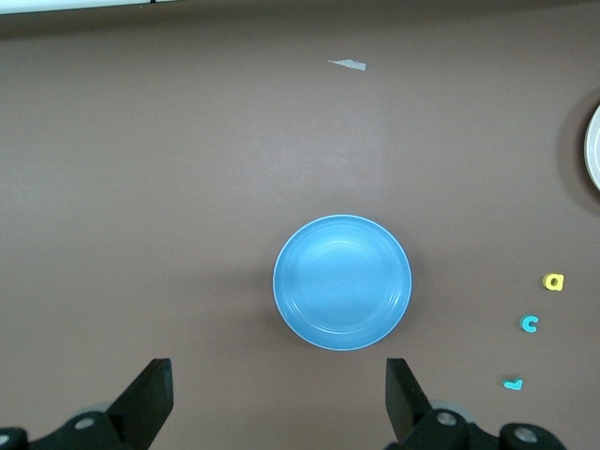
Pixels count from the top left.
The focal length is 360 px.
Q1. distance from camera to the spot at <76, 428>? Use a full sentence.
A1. Looking through the camera, the spot at <76, 428> is about 10 centimetres away.

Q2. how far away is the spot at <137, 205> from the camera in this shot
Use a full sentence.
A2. The spot at <137, 205> sits 55 centimetres from the camera.

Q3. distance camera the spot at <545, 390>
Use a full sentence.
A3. The spot at <545, 390> sits 55 centimetres from the camera.

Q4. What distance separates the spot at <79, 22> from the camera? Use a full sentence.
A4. The camera is separated from the spot at <79, 22> by 54 centimetres.

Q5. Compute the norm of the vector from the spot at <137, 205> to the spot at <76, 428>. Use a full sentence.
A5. Measured in 3D, the distance from the spot at <137, 205> to the spot at <76, 428> is 50 centimetres.

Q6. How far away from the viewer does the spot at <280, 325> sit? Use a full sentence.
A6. The distance from the camera to the spot at <280, 325> is 55 centimetres.

